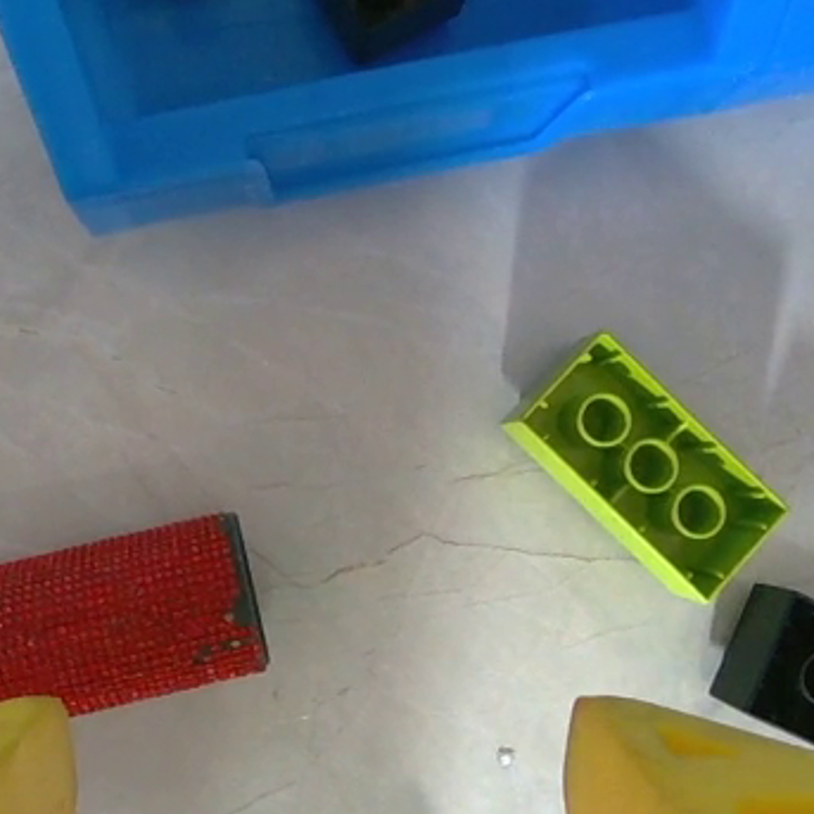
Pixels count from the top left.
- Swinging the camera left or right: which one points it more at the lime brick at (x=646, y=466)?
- right
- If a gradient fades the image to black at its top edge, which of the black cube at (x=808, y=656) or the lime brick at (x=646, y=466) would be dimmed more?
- the lime brick
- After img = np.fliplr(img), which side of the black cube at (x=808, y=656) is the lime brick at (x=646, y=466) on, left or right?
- right
